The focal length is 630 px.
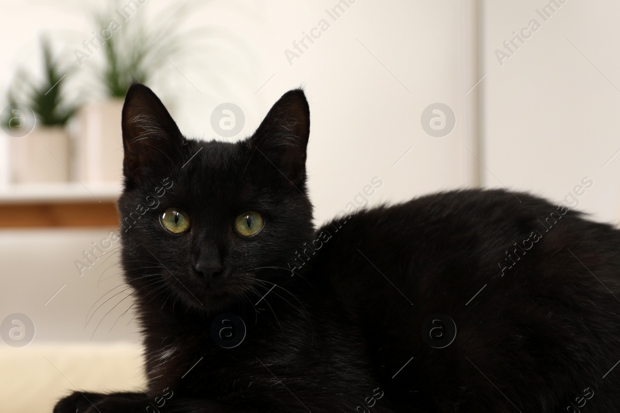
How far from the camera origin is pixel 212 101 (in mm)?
2686

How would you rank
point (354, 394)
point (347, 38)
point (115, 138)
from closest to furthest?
point (354, 394) → point (115, 138) → point (347, 38)

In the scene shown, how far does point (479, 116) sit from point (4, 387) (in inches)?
78.0

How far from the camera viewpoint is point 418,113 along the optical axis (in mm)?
2711

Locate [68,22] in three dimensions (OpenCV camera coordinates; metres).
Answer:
(-1.01, -0.77, 2.70)

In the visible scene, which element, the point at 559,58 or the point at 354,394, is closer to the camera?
the point at 354,394

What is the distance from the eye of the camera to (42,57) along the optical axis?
239 cm

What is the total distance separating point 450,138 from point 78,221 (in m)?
1.54

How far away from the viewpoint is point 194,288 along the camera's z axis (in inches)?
37.9

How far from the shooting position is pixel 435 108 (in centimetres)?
271

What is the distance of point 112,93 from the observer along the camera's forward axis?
7.63 ft

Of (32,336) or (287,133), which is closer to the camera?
(287,133)

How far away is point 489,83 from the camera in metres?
2.67

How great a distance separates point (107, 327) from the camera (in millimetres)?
2837

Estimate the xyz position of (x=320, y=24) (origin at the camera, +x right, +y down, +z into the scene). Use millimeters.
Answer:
(46, -772, 2711)

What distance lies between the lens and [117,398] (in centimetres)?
105

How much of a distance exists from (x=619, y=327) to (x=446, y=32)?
201cm

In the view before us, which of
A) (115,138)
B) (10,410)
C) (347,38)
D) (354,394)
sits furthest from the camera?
(347,38)

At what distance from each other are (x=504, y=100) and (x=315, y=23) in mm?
866

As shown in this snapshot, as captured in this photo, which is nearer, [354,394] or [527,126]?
[354,394]

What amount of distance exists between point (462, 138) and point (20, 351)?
1.87 m

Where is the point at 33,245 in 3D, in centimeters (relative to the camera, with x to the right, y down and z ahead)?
(-120, 17, 279)

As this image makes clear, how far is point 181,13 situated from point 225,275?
1939 mm
